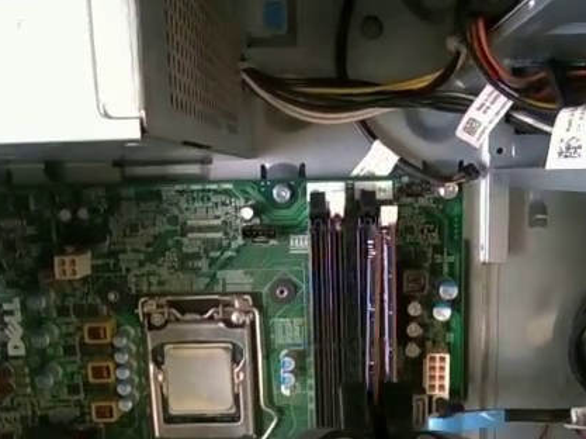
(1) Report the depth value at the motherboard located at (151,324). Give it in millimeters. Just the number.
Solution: 246
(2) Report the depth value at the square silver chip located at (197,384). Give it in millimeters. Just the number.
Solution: 248
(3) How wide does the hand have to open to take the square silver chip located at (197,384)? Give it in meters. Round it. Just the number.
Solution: 0.03
